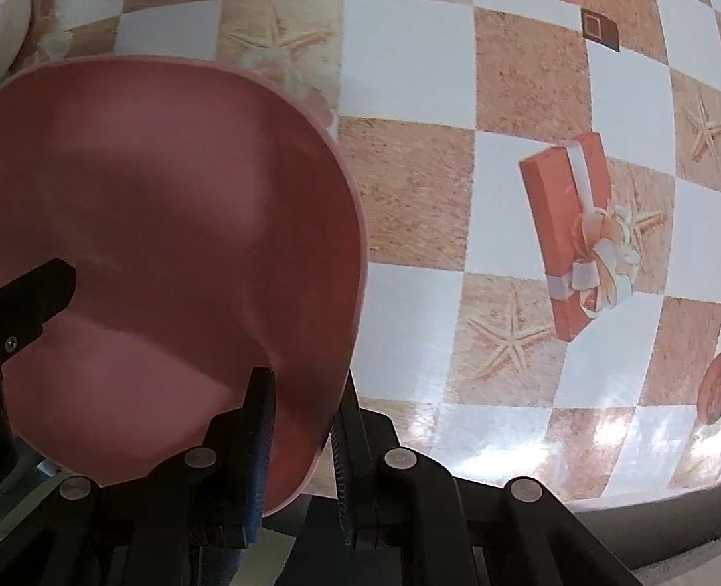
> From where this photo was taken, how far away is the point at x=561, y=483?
0.196 m
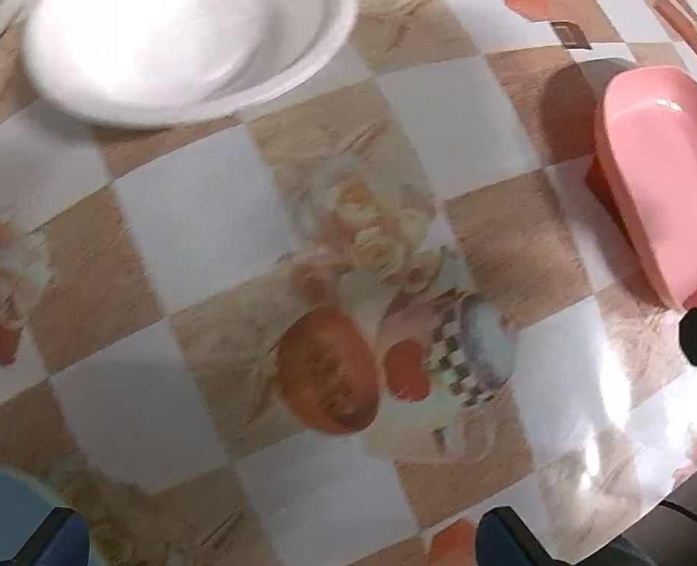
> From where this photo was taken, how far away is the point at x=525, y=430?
0.188 m
